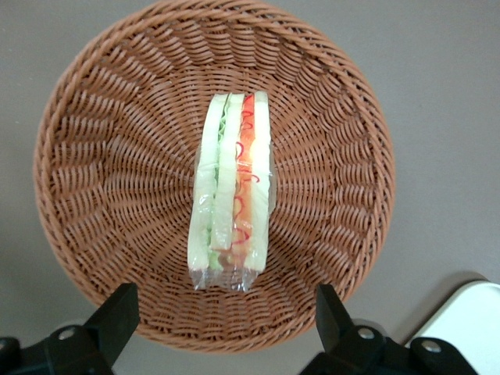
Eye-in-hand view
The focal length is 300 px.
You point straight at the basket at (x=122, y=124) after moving 106 mm left and 94 mm up.
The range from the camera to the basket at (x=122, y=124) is 277 mm.
